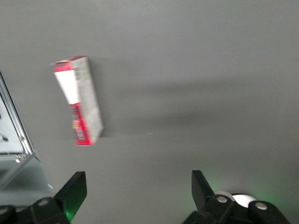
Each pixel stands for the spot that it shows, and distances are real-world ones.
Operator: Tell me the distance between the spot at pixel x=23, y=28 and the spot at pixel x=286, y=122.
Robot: 75.6 centimetres
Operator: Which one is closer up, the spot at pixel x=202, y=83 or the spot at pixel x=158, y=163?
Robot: the spot at pixel x=202, y=83
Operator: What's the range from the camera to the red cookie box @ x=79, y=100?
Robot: 41.8 centimetres
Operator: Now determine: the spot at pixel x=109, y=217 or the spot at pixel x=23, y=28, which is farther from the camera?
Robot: the spot at pixel x=109, y=217
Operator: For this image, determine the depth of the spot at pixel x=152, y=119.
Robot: 53.8 centimetres
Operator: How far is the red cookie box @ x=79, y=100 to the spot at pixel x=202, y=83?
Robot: 31.7 centimetres
